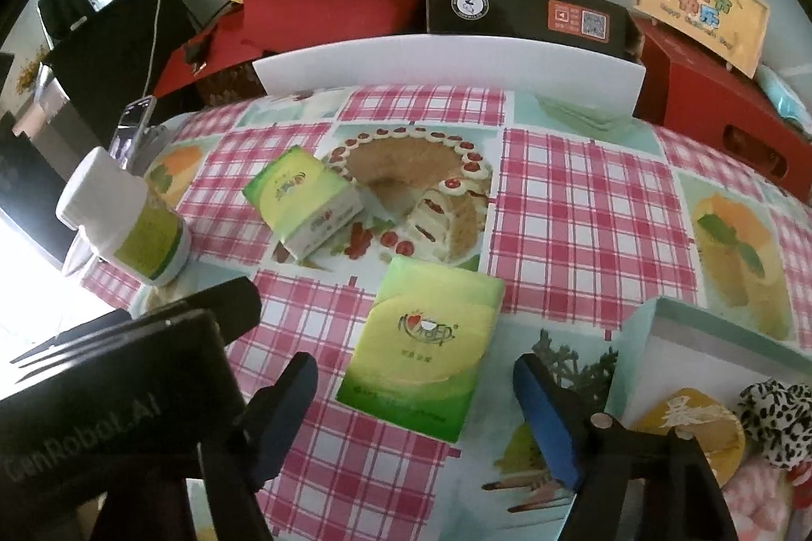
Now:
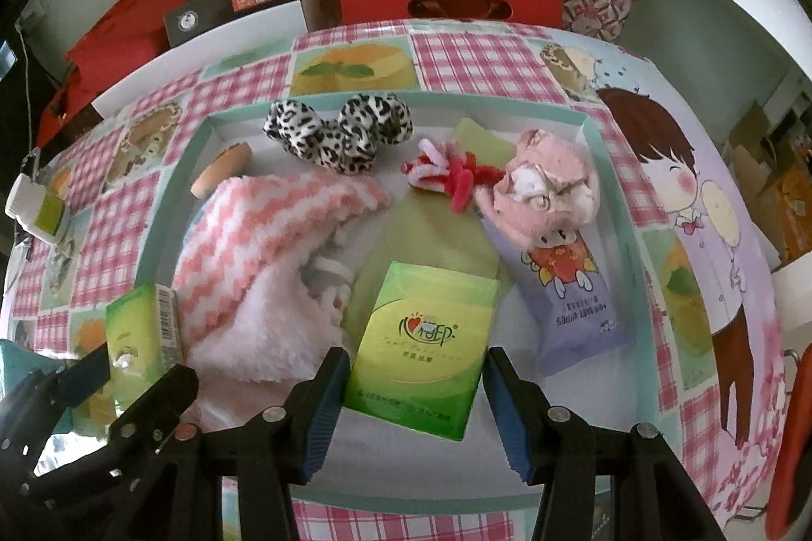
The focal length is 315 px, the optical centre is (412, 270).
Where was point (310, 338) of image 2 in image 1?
out of view
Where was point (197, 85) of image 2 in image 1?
[506, 129]
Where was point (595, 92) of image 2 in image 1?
out of view
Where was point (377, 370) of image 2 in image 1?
moved
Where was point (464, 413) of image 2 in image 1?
on the gripper
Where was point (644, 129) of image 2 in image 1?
out of view
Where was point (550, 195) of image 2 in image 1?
out of view
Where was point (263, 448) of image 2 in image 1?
on the gripper
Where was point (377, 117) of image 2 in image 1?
out of view
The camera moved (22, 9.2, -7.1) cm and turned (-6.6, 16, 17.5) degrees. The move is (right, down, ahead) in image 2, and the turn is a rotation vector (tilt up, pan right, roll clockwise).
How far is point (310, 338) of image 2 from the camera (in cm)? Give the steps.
Same point in image 1: out of view, so can't triangulate
Depth ≈ 11.8 cm
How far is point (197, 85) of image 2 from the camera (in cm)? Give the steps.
Same point in image 1: (506, 129)
Lens distortion: too large to triangulate
Depth ≈ 24.6 cm
